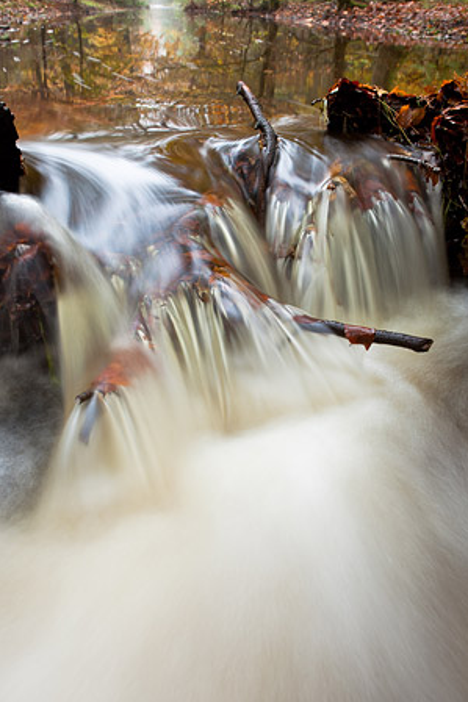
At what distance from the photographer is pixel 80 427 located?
6.14ft

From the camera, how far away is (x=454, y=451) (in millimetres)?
2209

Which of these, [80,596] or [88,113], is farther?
[88,113]

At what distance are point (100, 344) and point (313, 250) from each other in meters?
1.39

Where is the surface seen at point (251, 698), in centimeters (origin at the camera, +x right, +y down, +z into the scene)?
(4, 87, 129)

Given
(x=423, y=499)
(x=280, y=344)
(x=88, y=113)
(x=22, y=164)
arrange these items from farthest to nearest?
1. (x=88, y=113)
2. (x=22, y=164)
3. (x=280, y=344)
4. (x=423, y=499)

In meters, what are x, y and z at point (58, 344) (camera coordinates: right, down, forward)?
(-0.75, -0.03, 2.25)

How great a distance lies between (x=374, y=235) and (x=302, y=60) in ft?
23.7

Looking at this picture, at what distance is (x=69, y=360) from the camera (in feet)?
7.35

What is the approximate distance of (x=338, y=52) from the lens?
9.84 metres

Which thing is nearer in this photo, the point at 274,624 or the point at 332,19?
the point at 274,624

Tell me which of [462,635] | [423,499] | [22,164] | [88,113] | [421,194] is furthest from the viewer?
[88,113]

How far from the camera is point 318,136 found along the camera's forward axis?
3.72 meters

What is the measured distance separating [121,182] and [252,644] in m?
2.59

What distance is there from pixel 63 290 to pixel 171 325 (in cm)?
49

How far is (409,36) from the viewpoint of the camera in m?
12.0

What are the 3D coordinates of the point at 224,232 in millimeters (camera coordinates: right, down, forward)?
(-52, -641, 2888)

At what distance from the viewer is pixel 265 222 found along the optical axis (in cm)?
317

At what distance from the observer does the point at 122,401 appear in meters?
1.95

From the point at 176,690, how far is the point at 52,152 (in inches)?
124

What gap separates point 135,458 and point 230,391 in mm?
535

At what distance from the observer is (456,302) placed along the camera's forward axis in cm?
334
